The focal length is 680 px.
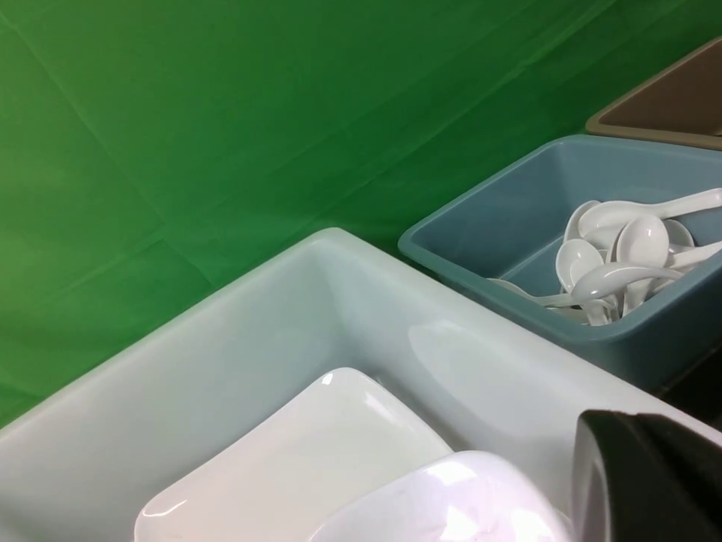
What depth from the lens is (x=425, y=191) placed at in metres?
0.697

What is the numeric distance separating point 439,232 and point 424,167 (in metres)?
0.068

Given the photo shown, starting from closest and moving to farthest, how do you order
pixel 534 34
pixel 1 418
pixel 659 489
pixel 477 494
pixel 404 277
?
1. pixel 659 489
2. pixel 477 494
3. pixel 404 277
4. pixel 1 418
5. pixel 534 34

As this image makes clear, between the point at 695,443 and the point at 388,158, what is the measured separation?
586 millimetres

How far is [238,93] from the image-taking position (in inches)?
23.39

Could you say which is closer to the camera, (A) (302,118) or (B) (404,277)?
(B) (404,277)

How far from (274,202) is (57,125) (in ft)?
0.623

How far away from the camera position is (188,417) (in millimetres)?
603

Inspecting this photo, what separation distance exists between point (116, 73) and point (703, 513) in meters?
0.554

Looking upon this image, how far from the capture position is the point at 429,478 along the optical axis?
33.8cm

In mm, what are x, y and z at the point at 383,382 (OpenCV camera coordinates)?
(22, 107, 650)

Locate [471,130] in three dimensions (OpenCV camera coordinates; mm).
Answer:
(114, -144, 698)

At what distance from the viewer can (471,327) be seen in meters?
0.400

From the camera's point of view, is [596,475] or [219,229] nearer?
[596,475]

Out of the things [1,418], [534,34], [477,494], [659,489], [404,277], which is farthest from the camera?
[534,34]

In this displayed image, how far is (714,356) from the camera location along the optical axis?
479mm

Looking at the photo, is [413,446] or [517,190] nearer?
[413,446]

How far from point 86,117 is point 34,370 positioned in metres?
0.222

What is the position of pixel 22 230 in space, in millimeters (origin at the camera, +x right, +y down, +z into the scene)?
(-274, -33, 559)

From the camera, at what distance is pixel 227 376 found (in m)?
0.610

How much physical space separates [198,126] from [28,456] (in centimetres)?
30.5

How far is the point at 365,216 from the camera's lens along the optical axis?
26.66 inches

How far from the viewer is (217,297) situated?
603mm
